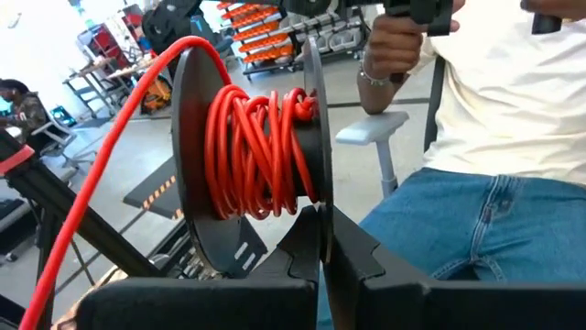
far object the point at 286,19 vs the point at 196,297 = point at 286,19
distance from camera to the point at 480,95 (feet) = 2
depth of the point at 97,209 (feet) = 9
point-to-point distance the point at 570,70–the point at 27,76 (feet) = 20
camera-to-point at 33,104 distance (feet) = 13
